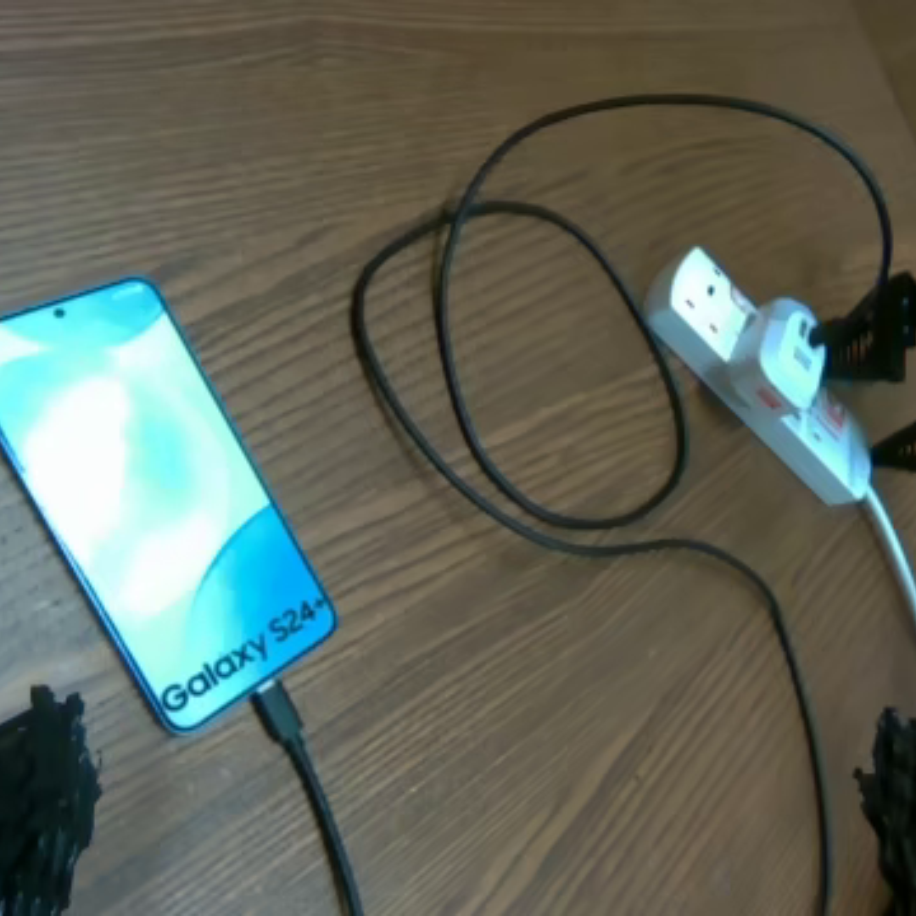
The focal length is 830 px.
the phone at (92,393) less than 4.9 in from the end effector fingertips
No
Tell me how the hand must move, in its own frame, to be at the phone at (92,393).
Left 5.5 in, then down 1.4 in, then forward 8.0 in
